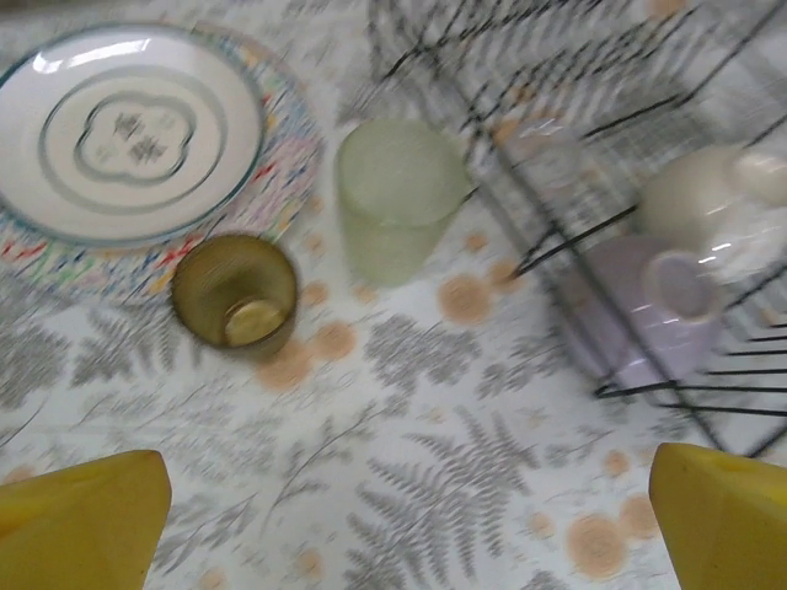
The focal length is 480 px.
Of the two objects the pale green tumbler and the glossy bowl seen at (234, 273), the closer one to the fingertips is the pale green tumbler.
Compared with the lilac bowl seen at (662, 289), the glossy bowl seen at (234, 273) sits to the left in the photo.
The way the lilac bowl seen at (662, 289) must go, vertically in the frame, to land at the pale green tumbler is up.
